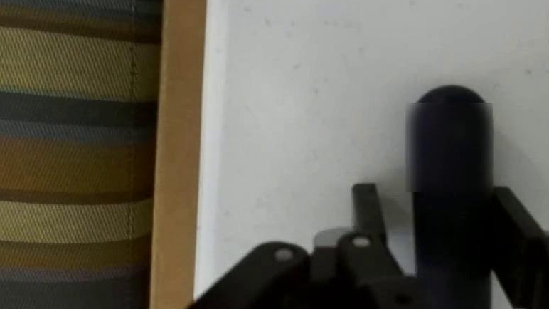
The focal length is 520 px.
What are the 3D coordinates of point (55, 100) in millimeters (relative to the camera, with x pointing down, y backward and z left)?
(-22, -221, 86)

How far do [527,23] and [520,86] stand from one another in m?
0.02

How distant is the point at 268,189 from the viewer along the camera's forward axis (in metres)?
0.17

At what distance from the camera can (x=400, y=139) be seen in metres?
0.16

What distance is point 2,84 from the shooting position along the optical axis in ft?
0.72

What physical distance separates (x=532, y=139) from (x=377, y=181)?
0.169 feet

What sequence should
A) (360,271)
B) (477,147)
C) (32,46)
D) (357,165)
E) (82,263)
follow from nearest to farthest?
(360,271) < (477,147) < (357,165) < (32,46) < (82,263)

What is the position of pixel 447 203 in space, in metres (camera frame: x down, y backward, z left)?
(0.015, -0.149, -0.051)

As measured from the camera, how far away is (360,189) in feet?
0.52

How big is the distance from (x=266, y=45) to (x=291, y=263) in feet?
0.24

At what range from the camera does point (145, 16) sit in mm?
220

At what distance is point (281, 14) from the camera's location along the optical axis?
0.16 metres

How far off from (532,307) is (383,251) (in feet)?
0.14

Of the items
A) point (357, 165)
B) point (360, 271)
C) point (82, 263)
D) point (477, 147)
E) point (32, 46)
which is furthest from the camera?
point (82, 263)

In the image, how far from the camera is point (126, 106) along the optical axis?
0.23 m

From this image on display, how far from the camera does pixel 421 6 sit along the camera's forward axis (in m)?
0.15

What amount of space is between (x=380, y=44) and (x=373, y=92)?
0.01 metres

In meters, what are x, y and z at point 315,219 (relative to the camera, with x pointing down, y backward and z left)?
(0.021, -0.171, -0.014)

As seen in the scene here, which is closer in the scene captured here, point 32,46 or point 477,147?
point 477,147

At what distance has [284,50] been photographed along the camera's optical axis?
16.1 cm

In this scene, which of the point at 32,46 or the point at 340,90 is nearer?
the point at 340,90
